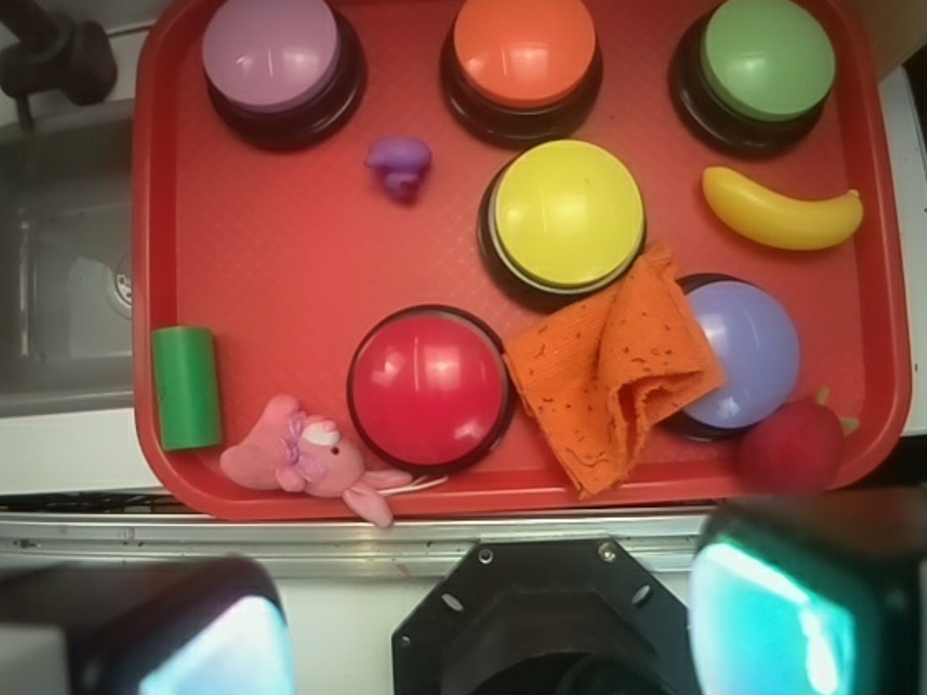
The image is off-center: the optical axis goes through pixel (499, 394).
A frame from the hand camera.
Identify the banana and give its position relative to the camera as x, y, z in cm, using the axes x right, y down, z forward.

(14.7, -9.4, 27.6)

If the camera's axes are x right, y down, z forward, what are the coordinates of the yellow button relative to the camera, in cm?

(3.5, -8.6, 26.1)

